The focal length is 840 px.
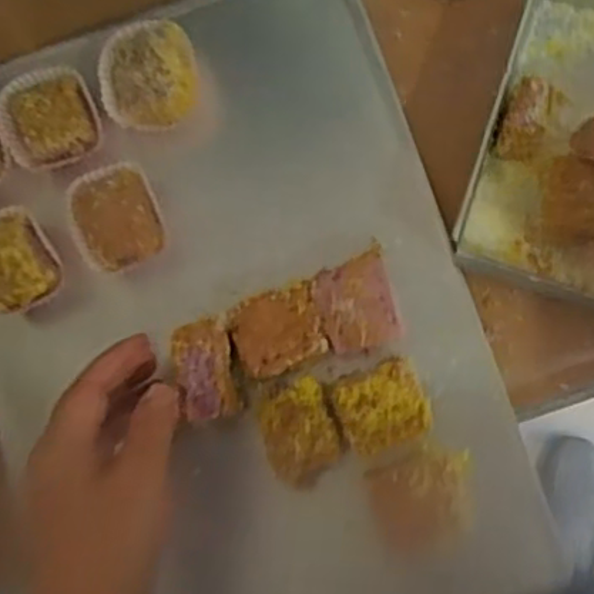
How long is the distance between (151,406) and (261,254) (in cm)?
11.3

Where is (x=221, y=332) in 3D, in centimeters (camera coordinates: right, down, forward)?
(-3.5, 1.8, 41.6)

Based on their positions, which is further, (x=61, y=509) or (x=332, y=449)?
(x=332, y=449)

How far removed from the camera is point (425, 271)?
1.415 feet

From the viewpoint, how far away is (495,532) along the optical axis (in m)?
0.409

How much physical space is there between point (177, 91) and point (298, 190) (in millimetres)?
79

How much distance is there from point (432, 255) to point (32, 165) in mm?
213

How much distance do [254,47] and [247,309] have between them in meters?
0.151

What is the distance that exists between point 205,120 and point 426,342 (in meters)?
0.174

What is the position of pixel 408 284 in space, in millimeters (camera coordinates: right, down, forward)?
(58, -6, 433)

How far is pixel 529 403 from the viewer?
1.373 ft

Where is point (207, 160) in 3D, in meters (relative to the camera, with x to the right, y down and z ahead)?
(-0.047, -0.074, 0.478)

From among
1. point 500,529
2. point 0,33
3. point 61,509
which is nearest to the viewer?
point 61,509

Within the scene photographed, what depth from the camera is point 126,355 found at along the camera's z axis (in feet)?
1.349

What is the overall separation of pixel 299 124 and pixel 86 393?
7.28 inches

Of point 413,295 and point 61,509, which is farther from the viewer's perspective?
point 413,295

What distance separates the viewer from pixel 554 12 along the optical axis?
1.445 ft

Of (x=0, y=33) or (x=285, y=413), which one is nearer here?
(x=285, y=413)

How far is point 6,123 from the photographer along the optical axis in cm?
46.6

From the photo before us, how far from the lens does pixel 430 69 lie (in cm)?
45.1

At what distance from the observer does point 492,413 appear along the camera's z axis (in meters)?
0.417

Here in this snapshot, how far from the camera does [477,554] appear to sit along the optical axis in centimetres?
41.0

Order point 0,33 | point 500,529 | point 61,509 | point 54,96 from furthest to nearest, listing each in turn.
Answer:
point 0,33 → point 54,96 → point 500,529 → point 61,509
